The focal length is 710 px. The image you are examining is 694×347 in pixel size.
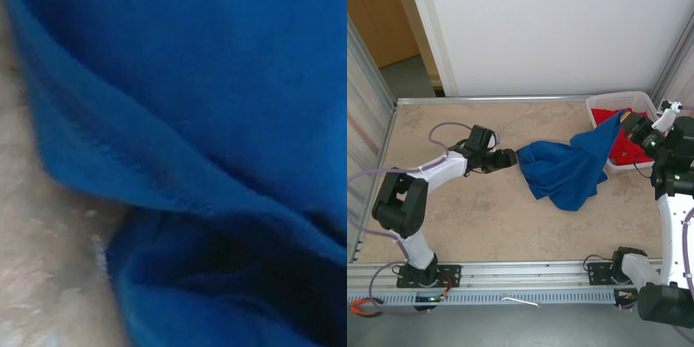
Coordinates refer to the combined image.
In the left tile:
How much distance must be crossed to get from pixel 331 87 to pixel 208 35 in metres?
0.026

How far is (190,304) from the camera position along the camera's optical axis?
0.155 m

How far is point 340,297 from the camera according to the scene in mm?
153

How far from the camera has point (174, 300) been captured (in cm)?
15.5

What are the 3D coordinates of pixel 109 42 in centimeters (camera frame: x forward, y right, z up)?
(14.8, -1.4, 2.7)

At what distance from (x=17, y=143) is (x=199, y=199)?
0.052 metres

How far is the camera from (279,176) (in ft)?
0.453

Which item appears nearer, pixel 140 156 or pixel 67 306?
pixel 140 156

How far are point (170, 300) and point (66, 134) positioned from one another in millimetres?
44

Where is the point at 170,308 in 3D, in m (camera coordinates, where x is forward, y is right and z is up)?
(0.154, -0.001, -0.029)

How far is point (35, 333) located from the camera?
0.175 m

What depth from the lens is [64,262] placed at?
180mm

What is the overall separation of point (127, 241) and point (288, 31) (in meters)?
0.069

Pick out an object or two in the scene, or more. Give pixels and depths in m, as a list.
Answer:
- t-shirt (313, 156): 0.136 m

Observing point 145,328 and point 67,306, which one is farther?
point 67,306

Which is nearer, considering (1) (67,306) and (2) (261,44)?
(2) (261,44)

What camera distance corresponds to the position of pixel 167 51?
145 millimetres

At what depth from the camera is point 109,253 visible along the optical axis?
18.6cm
